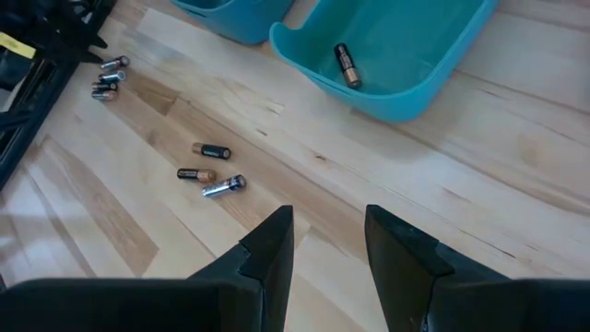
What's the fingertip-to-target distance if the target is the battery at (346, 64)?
The fingertips are 22.4 centimeters from the battery at (346, 64).
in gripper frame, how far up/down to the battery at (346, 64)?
In the end effector's frame, the vertical correction needed to align with the battery at (346, 64) is 4.9 centimeters up.
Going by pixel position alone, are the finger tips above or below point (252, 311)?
In the image, the finger tips are above point (252, 311).
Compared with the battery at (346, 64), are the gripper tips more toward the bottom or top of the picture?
The gripper tips are nearer the bottom of the picture than the battery at (346, 64).
